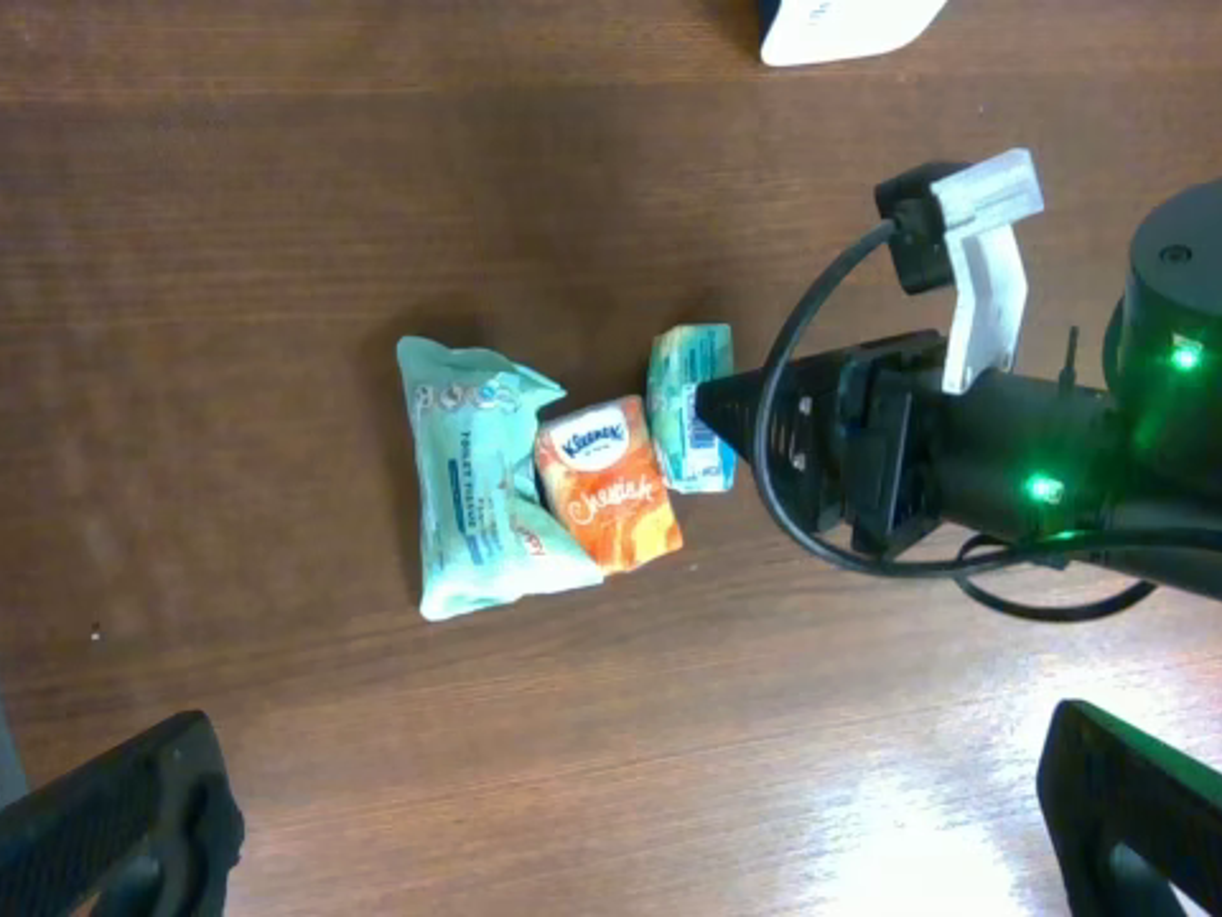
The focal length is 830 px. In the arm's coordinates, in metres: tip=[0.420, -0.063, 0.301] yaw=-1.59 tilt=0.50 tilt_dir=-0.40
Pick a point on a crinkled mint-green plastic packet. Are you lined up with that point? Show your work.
Crinkled mint-green plastic packet: at (502, 556)
Where the gripper would land: (513, 540)
Offset right in the image ≈ -0.005 m
Offset up in the image ≈ -0.007 m
Image right, in the arm's axes = (cos(yaw), sin(yaw)) = (cos(-1.59), sin(-1.59)) = (-0.019, -1.000)
Image up, in the arm's axes = (-sin(yaw), cos(yaw)) = (1.000, -0.019)
Move = offset right × image right + offset up × image up = -0.005 × (-0.019, -1.000) + (-0.007) × (1.000, -0.019) = (-0.007, 0.005) m
Goal = tip + move = (0.420, -0.063) + (-0.007, 0.005) = (0.413, -0.058) m
Distance to move = √((-0.007)² + 0.005²) = 0.009 m
Lined up (within 0.02 m)? 0.009 < 0.02, so yes
